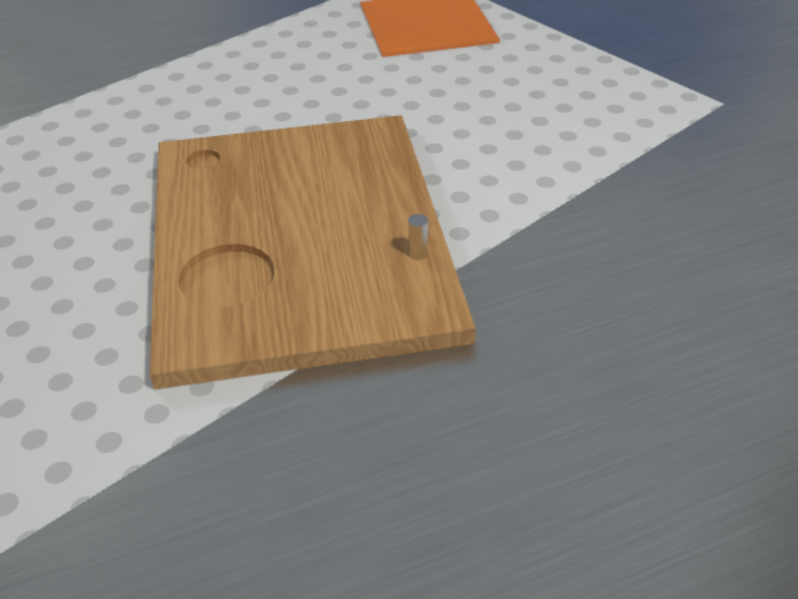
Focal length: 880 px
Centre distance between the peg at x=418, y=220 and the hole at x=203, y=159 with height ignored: 13.3cm
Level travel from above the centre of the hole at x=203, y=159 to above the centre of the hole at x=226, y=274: 9.3cm
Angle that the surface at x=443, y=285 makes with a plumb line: 90 degrees
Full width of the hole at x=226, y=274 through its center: 4.2cm
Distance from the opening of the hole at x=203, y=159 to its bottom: 0.3cm
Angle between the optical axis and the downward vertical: 47 degrees
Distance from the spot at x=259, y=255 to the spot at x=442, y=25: 24.8cm
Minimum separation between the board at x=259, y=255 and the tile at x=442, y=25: 8.3cm
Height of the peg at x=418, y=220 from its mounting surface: 1.9cm
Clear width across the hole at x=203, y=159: 1.7cm
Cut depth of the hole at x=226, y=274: 0.5cm
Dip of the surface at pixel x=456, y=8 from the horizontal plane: 0 degrees
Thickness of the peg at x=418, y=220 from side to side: 0.9cm
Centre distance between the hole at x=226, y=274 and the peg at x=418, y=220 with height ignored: 8.5cm
